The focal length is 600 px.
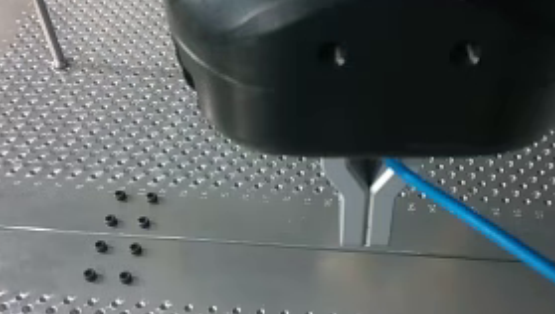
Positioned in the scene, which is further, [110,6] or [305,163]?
[110,6]

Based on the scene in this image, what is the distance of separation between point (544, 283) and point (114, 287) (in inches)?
14.45

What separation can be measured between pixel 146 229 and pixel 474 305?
298 millimetres

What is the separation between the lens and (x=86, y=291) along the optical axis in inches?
20.23

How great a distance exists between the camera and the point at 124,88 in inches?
27.63

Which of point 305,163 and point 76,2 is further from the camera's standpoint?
point 76,2

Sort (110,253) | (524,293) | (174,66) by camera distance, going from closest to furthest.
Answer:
1. (524,293)
2. (110,253)
3. (174,66)

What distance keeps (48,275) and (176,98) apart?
245 millimetres

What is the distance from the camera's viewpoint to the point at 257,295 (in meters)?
0.504

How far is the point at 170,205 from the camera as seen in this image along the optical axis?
1.895 ft

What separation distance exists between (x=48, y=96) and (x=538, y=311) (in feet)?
1.796

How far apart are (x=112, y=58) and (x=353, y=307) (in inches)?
16.89

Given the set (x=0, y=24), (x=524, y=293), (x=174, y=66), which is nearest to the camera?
(x=524, y=293)

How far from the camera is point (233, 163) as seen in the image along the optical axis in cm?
61.3

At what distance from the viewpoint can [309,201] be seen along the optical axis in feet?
1.890

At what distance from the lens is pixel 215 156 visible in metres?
0.623

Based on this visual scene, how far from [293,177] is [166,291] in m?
0.167

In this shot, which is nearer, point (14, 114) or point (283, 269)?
point (283, 269)

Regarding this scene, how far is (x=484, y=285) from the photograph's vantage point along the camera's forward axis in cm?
50.3

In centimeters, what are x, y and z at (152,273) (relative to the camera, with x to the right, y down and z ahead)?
(-10.8, 10.1, 52.5)

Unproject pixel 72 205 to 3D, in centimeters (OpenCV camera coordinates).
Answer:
(-19.1, 4.6, 58.1)

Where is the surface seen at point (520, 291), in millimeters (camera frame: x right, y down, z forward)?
(207, 114, 497)

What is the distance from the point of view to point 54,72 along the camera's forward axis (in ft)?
2.375
